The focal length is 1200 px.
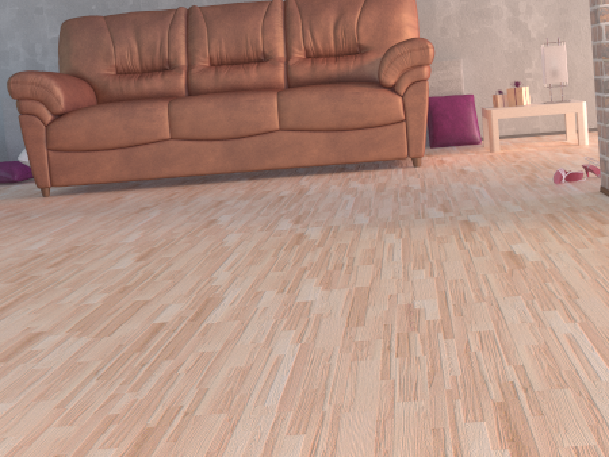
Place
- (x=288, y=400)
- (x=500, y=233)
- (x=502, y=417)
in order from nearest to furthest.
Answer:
(x=502, y=417) < (x=288, y=400) < (x=500, y=233)

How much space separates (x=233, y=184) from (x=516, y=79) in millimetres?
2503

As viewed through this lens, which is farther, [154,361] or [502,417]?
[154,361]

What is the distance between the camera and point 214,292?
2.92 meters

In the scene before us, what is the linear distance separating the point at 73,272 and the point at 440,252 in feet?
3.47

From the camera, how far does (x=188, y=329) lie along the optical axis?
2.51 m

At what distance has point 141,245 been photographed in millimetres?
3950

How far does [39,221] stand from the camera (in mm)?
5050

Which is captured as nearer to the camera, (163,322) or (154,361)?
(154,361)

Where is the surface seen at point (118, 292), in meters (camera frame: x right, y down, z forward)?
(-0.47, 0.16, 3.05)

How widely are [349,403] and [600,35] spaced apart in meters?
2.59

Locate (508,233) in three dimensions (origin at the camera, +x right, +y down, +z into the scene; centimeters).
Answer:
(59, 1, 347)

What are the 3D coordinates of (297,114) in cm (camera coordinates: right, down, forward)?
(-4, -58, 606)

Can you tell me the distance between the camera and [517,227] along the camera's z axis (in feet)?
11.7

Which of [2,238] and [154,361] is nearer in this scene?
[154,361]

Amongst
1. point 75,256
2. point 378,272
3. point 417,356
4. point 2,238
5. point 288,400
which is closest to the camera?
point 288,400

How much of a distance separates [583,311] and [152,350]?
0.84m

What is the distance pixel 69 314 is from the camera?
2810mm

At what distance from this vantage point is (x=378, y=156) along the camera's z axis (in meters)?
6.07

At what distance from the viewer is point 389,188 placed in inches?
201

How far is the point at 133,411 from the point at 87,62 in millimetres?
5164

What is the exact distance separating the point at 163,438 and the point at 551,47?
5369 millimetres

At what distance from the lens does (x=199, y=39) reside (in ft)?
22.2
